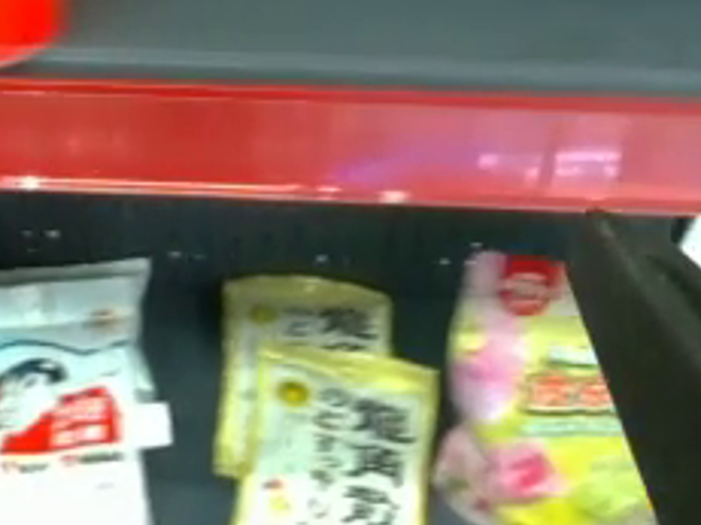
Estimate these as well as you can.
what depth is point (350, 192) at
[cm] Tell me briefly.
Looks like 37.5 cm.
Which has the larger distance to the camera, point (7, 274) or point (562, 101)? Tell me briefly.
Point (7, 274) is deeper.
How much further away from here is point (122, 471) than point (147, 1)? [cm] Tell me briefly.
by 28.7 cm
Estimate, in the real 3D scene, the distance from point (7, 274) to point (147, 1). [cm] Tell me briefly.
About 45.0 cm, straight-line.
How far is point (441, 68) from me, looking through this camera? [cm] Tell me briefly.
Looks like 37.3 cm.
Between point (441, 68) and point (562, 101), what's the distance? [cm] Tell me briefly.
About 4.3 cm apart.
Depth reading at point (350, 326)? [cm] Tell me briefly.
Around 80.7 cm.
